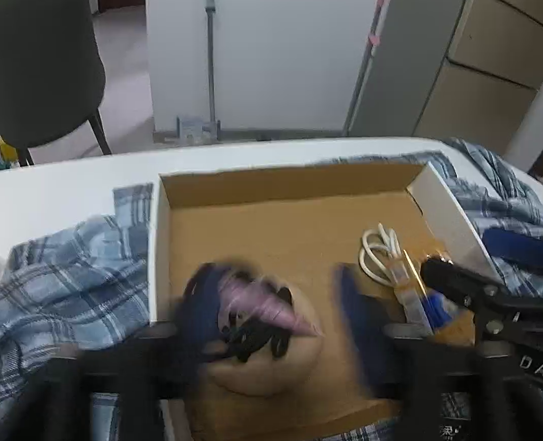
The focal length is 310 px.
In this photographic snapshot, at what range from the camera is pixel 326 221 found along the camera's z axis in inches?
10.23

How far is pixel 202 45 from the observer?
106.3 cm

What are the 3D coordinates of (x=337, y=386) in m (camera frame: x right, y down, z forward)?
(0.042, 0.109, 0.181)

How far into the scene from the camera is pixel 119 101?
5.388 feet

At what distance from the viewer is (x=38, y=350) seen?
13.7cm

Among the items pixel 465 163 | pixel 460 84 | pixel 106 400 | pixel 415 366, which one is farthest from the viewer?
pixel 460 84

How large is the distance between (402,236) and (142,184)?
0.238 metres

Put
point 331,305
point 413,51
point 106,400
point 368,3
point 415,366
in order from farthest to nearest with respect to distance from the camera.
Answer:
point 368,3
point 413,51
point 331,305
point 106,400
point 415,366

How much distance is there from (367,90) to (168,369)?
1443 mm

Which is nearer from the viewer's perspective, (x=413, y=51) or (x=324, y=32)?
(x=413, y=51)

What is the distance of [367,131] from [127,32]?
2.513 m

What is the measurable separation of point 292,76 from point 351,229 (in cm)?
115.8

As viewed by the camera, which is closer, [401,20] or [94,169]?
[94,169]

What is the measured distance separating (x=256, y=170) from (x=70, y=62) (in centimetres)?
80.2

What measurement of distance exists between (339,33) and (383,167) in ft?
3.623

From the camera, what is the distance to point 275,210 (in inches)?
10.18

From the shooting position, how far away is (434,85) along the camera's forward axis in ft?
2.686

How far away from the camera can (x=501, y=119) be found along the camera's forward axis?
910 millimetres

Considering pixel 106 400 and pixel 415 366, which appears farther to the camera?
pixel 106 400

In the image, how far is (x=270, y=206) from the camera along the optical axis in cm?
26.0

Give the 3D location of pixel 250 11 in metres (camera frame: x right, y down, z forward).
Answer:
(-0.086, -0.778, 0.980)

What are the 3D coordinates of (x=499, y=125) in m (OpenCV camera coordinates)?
(0.885, -0.345, 0.934)

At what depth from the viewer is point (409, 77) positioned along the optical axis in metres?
0.950
